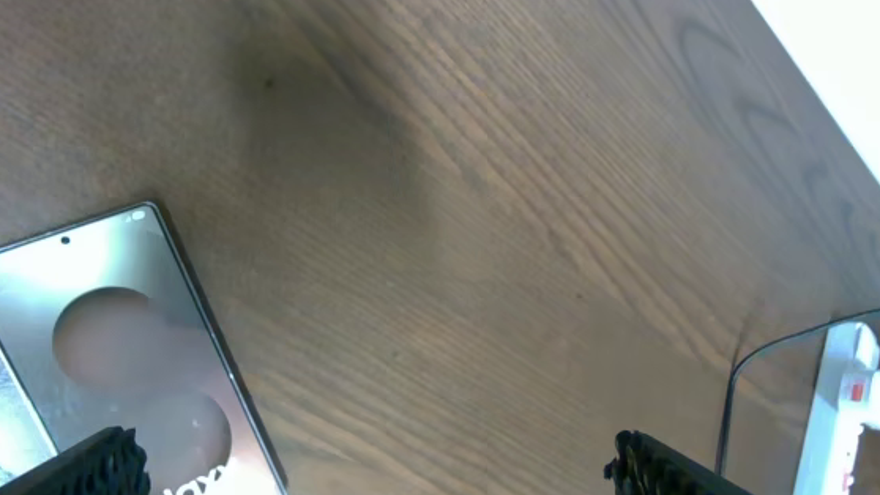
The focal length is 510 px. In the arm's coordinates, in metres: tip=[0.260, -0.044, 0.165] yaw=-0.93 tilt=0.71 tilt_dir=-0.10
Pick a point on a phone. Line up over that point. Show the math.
Phone: at (87, 300)
Spot straight below the gripper: (206, 364)
Error right in the image ≈ -0.051 m
Error up in the image ≈ 0.030 m
Image right, in the arm's axes = (cos(yaw), sin(yaw)) = (cos(-0.93), sin(-0.93)) = (0.598, -0.802)
Image up, in the arm's axes = (-sin(yaw), cos(yaw)) = (0.802, 0.598)
Move = error right × image right + error up × image up = -0.051 × (0.598, -0.802) + 0.030 × (0.802, 0.598) = (-0.006, 0.059) m
Target = tip + move = (0.260, -0.044) + (-0.006, 0.059) = (0.254, 0.015) m
Distance to move = √((-0.006)² + 0.059²) = 0.059 m
Lined up to begin with (within 0.02 m)? 0.059 ≥ 0.02, so no
